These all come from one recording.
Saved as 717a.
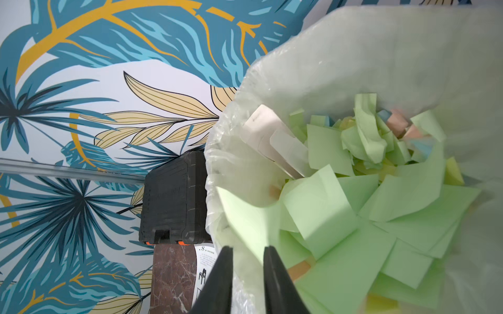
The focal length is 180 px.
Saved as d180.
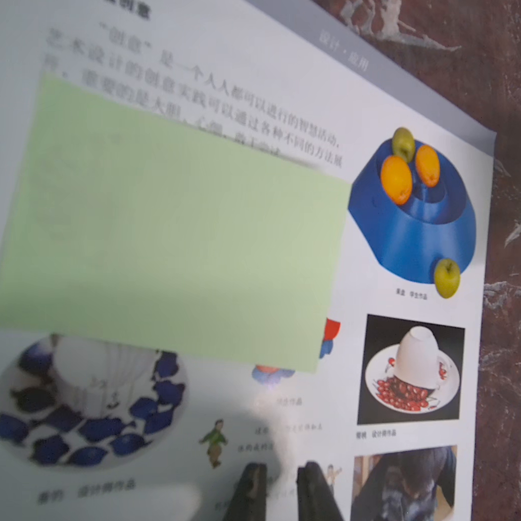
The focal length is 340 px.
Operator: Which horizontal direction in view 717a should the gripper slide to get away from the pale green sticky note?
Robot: Left
